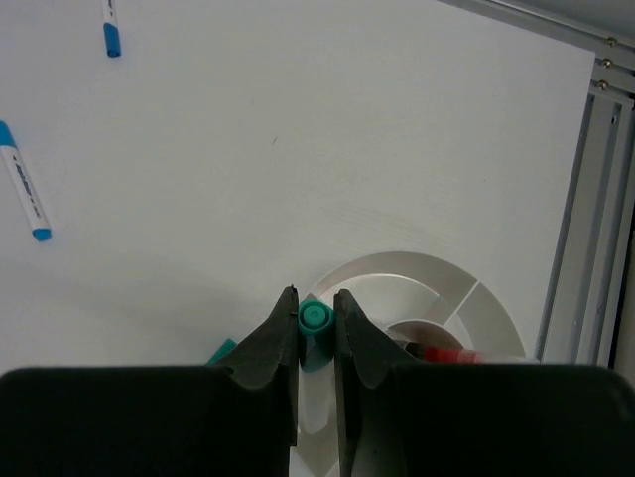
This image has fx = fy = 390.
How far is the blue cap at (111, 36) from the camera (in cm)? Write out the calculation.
Actual span ≈ 3.3 cm
Opposite edges: (110, 24), (114, 57)
Span in the image = √((114 - 110)² + (57 - 24)²) = 33 px
Distance from the camera = focal length × actual span / span in the image = 390 × 3.3 / 33 = 39.0 cm
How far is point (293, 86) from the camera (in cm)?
37.0
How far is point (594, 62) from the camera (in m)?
0.407
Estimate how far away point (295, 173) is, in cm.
34.9
